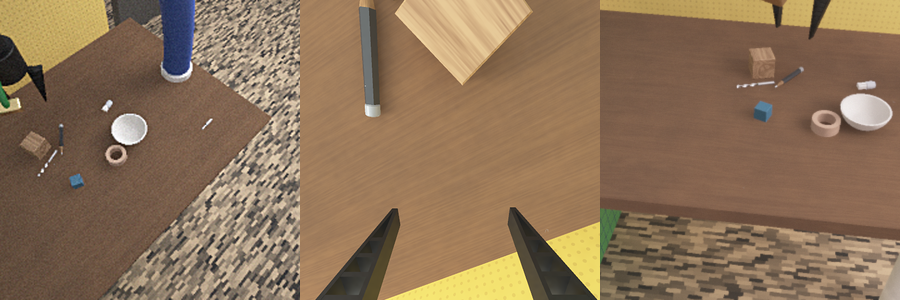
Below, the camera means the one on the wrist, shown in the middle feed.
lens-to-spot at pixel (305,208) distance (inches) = 7
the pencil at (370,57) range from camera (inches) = 5
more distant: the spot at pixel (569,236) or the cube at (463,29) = spot at pixel (569,236)
